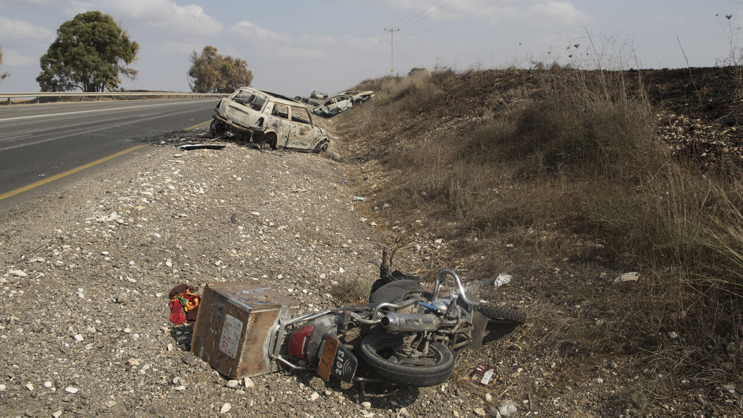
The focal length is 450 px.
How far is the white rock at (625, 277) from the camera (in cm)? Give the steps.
Edges: (615, 278), (639, 276)
Actual size ≈ 21.9 cm
Size in the image = √((639 − 615)² + (278 − 276)²) = 24 px
Distance = focal length × actual size / size in the image = 450 × 21.9 / 24 = 410.6 cm
